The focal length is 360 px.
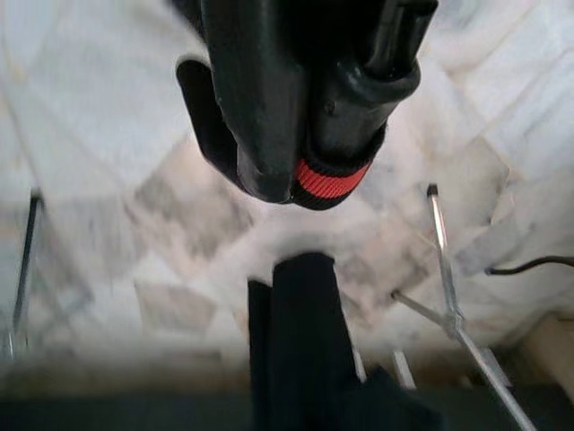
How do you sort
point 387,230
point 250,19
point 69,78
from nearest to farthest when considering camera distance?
point 250,19, point 69,78, point 387,230

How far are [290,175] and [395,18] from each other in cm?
3.4

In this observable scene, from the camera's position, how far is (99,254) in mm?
1070

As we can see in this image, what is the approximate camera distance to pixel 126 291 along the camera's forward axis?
3.867 feet

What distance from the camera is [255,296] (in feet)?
3.282

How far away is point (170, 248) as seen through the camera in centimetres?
107.3

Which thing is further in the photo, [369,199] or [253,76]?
[369,199]

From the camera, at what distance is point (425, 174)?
3.154 ft

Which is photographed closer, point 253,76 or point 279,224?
point 253,76

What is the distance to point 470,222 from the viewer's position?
3.529ft

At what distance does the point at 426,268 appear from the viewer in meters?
1.187

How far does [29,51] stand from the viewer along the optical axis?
73.1 cm

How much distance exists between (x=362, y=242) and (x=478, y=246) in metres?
0.387

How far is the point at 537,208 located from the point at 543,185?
0.085 m

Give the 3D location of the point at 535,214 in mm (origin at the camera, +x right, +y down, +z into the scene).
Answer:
(758, -18, 1072)

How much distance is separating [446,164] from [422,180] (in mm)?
72

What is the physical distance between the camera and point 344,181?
0.079 metres

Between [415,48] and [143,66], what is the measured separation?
0.822 m

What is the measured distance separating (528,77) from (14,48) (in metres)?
1.129

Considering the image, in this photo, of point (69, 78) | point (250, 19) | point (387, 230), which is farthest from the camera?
point (387, 230)

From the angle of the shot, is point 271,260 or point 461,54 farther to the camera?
point 271,260

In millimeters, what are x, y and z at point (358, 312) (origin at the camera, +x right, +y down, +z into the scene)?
(264, 343, 1316)

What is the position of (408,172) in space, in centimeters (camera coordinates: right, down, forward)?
(32.6, -12.7, 95.4)
